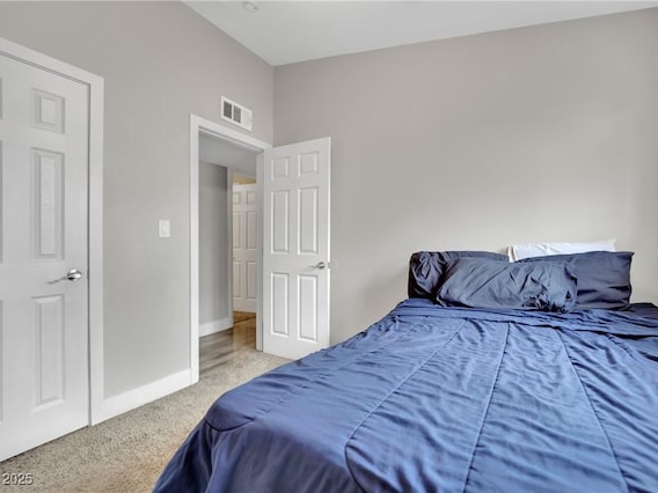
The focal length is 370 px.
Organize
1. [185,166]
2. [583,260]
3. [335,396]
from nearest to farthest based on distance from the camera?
[335,396]
[583,260]
[185,166]

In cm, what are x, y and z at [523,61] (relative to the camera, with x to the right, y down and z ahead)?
(144, -137, 270)

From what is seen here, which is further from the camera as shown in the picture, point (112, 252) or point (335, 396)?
point (112, 252)

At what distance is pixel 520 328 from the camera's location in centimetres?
162

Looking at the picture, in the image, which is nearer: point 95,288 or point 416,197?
point 95,288

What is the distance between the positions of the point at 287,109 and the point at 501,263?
2.39 metres

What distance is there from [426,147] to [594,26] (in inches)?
53.5

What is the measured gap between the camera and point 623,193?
2.45 meters

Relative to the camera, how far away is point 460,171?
288 cm

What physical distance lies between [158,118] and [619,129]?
3.10 metres

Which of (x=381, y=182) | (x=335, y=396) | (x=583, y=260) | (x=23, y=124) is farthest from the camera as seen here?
(x=381, y=182)

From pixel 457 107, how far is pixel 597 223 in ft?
4.34

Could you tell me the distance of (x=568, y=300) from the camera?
197 centimetres

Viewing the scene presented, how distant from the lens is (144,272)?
7.83 ft

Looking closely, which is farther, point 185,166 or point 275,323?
point 275,323

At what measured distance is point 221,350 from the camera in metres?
3.60

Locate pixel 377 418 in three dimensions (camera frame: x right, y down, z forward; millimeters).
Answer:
(102, 363, 778)

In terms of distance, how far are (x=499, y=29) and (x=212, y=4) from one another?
2106mm

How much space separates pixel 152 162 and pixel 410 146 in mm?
1947

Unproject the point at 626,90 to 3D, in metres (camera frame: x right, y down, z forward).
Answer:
(2.02, -1.06, 2.46)

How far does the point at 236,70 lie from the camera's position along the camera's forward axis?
3.12 metres

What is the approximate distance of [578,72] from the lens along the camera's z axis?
8.40 feet

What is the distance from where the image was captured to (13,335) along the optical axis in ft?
5.90
